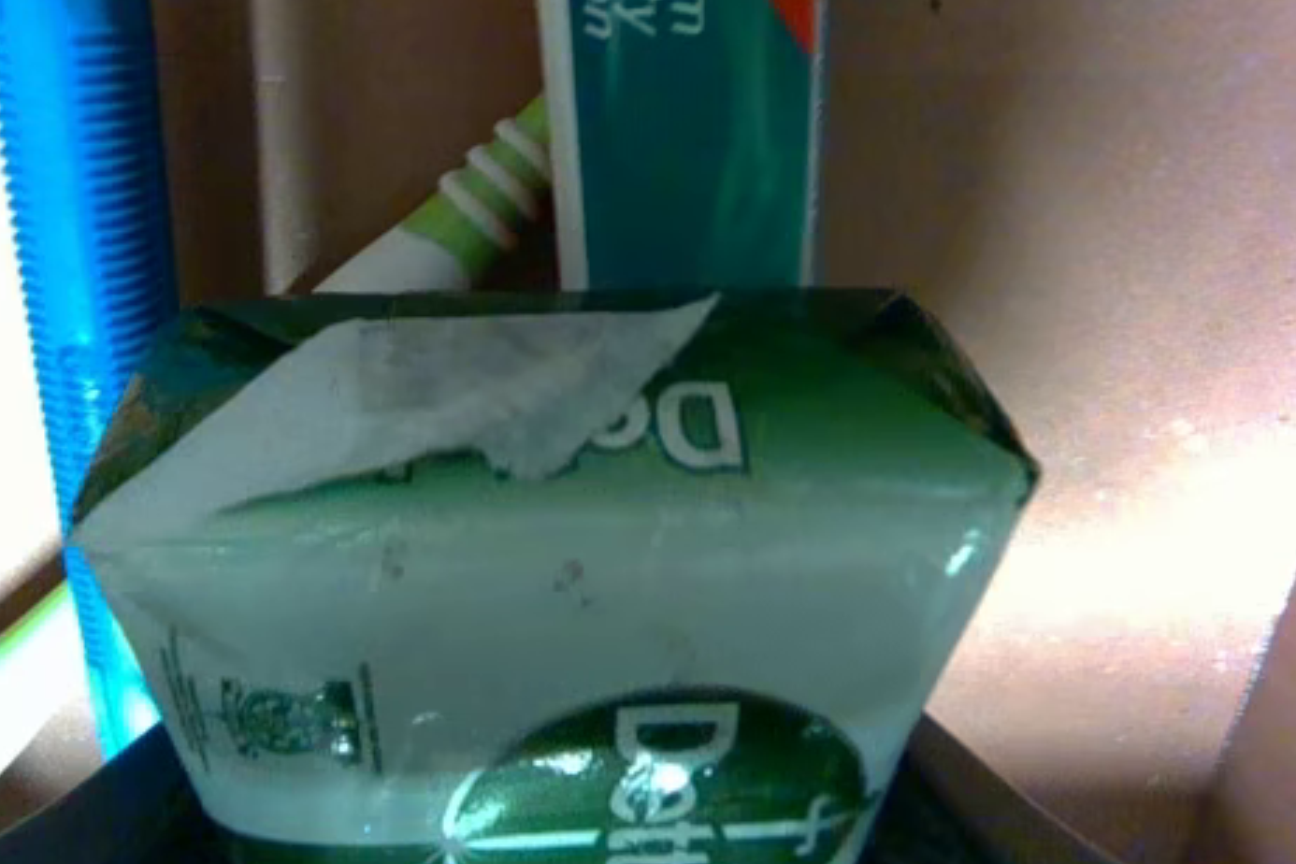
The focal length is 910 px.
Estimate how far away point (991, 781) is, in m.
0.065
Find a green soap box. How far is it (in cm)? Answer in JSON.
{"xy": [562, 573], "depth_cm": 5.5}
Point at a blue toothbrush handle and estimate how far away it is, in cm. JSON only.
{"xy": [71, 267], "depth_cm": 7.5}
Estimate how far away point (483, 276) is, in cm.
8.6
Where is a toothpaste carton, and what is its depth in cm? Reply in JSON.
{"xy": [677, 82], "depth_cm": 6.6}
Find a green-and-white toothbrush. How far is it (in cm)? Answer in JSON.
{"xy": [458, 217], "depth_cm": 8.3}
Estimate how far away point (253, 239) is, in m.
0.090
